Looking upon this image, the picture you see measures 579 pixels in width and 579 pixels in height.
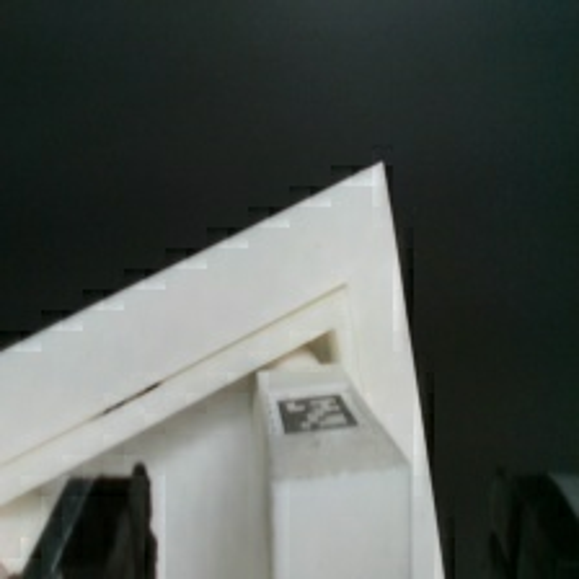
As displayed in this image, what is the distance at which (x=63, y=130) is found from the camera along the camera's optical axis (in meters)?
0.16

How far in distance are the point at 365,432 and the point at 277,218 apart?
0.06m

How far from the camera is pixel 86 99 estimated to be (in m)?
0.16

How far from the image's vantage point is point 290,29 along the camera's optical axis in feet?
0.56

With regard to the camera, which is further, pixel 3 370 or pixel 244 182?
pixel 244 182

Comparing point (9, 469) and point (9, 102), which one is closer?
point (9, 469)

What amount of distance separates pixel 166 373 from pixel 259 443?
35mm

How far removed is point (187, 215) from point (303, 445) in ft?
0.30

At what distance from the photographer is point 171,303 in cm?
13.9

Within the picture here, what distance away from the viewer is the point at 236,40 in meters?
0.17

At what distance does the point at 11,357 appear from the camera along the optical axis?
0.13 m

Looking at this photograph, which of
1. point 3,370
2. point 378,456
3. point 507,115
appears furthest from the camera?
point 507,115

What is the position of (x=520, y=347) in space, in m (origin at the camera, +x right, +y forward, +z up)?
(0.104, 0.188, -0.016)

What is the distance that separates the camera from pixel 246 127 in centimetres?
16.9

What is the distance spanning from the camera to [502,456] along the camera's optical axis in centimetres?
19.0

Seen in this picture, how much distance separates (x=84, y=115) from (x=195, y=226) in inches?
1.91

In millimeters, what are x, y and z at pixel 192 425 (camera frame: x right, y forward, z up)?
(-41, 167, -32)

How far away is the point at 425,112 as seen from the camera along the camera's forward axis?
178 millimetres

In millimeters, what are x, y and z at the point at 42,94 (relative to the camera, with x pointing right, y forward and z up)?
(-97, 158, 41)

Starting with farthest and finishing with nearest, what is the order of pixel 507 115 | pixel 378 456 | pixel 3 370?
pixel 507 115, pixel 3 370, pixel 378 456

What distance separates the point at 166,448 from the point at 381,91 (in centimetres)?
12.3

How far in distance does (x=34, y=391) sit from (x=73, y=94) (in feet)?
0.22

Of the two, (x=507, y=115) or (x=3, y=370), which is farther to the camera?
(x=507, y=115)
